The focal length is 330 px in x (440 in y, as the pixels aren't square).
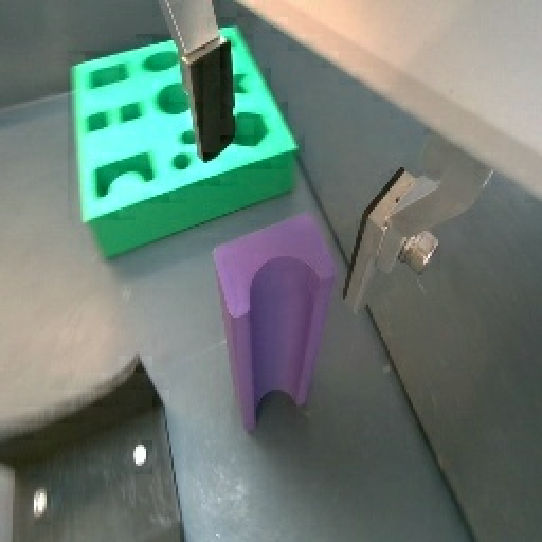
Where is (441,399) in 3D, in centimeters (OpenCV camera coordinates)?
(14.6, 8.0, 27.1)

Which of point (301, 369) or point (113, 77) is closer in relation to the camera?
point (301, 369)

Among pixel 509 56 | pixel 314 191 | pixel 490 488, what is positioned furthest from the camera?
pixel 314 191

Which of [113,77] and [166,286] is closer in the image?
[166,286]

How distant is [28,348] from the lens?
31.7 centimetres

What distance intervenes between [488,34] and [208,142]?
4.40 inches

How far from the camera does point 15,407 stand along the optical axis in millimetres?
291

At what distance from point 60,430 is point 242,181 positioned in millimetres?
244

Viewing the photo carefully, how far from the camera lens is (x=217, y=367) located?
31.0 centimetres

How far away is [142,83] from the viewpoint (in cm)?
42.7

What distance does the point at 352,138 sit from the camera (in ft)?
1.22

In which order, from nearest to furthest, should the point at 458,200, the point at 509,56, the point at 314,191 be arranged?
the point at 509,56
the point at 458,200
the point at 314,191

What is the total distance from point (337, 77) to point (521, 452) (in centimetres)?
33.3

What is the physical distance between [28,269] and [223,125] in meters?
0.32

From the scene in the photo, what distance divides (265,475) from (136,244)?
22.8 cm

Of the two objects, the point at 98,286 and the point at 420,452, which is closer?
the point at 420,452

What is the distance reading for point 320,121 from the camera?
0.41 meters

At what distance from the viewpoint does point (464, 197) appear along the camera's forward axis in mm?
85

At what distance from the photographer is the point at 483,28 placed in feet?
0.20

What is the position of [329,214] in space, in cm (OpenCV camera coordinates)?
(7.4, -4.8, 38.0)

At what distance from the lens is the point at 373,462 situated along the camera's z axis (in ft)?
0.90

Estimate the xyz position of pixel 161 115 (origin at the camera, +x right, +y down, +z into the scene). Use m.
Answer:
(-0.124, -0.141, 0.397)
